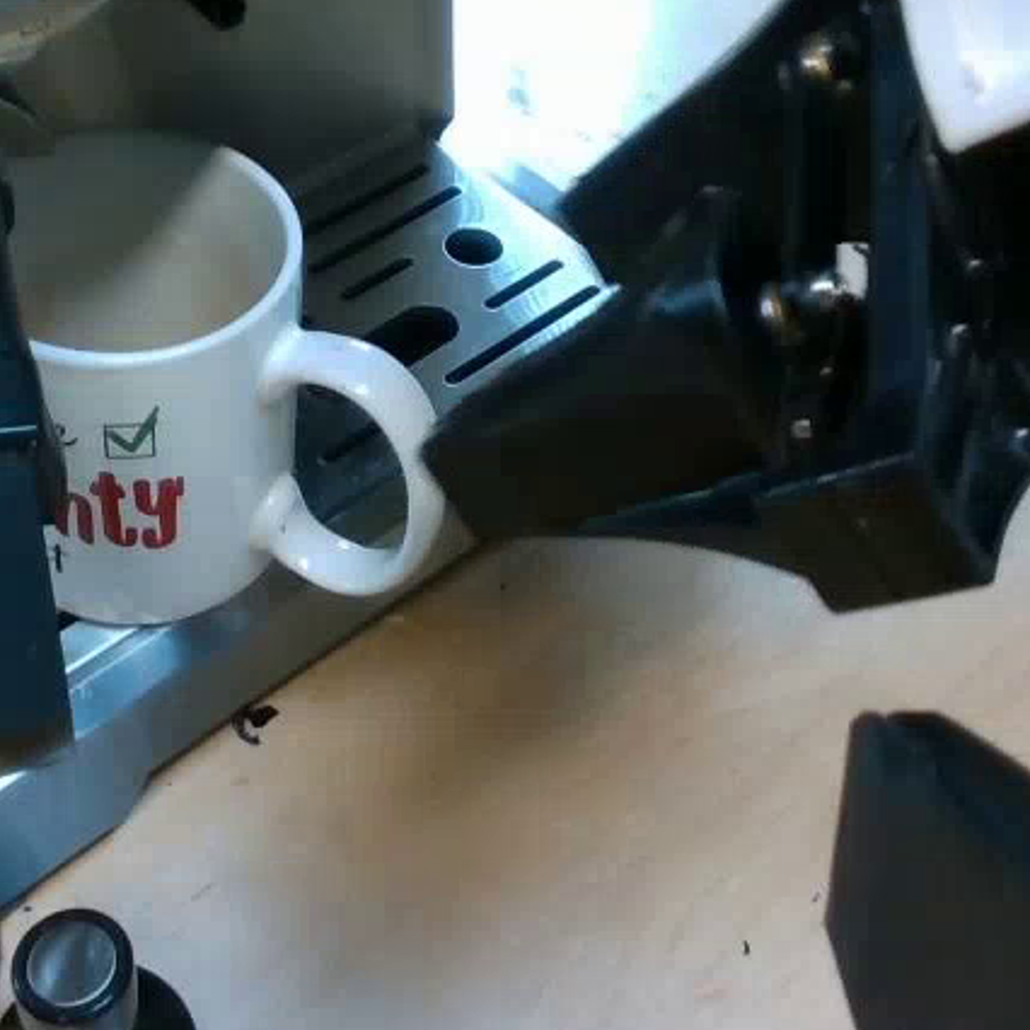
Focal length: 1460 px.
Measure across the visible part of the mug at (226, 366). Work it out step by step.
True span ≈ 11.0 cm
Opposite edges: (199, 147), (253, 581)
Span in pixels = √((253 - 199)² + (581 - 147)²) = 437 px
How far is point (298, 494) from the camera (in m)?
0.371
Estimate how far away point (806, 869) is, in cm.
40.1
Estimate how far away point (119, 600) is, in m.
0.363
